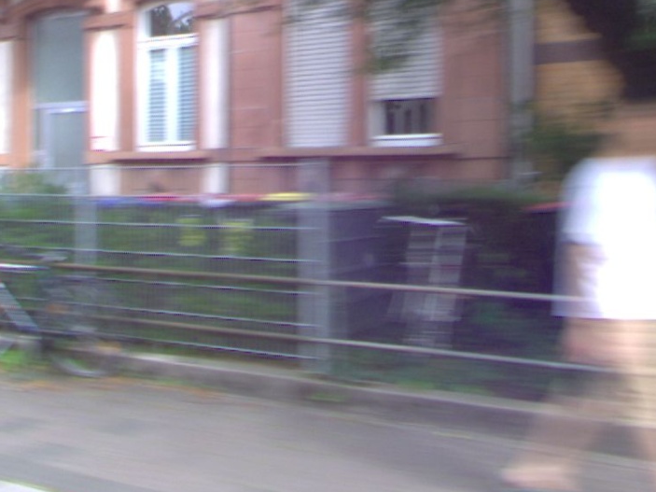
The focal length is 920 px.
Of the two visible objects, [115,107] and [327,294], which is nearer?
[327,294]

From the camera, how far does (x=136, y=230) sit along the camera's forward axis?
6.95 metres

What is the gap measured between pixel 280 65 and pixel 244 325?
560 cm

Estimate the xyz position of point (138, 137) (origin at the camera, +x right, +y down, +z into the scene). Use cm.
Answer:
(-266, -147, 1282)

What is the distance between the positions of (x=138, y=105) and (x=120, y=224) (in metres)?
6.08

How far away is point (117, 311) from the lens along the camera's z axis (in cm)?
648

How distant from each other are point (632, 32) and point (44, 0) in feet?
32.6

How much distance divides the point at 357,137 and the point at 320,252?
501 centimetres

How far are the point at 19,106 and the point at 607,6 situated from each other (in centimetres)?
1016

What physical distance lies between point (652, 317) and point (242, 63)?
8.50 meters

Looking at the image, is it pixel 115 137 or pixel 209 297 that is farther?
pixel 115 137

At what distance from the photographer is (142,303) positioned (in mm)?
6858

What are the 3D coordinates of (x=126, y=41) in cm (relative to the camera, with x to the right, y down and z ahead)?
(-281, -274, 1262)

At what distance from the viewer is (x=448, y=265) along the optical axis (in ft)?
21.4

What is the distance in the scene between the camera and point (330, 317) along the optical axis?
5.78 m

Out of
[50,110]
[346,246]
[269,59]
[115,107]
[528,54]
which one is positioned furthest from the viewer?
[50,110]

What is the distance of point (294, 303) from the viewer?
6.20 m

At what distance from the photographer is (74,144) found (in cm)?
1351

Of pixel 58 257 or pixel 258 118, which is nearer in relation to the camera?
pixel 58 257

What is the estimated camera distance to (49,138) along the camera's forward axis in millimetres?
13780

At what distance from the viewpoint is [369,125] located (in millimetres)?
10810

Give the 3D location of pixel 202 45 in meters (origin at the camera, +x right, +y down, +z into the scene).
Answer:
(-1.68, -2.55, 11.98)

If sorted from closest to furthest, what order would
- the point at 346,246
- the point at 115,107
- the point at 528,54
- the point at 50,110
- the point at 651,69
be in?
1. the point at 651,69
2. the point at 346,246
3. the point at 528,54
4. the point at 115,107
5. the point at 50,110
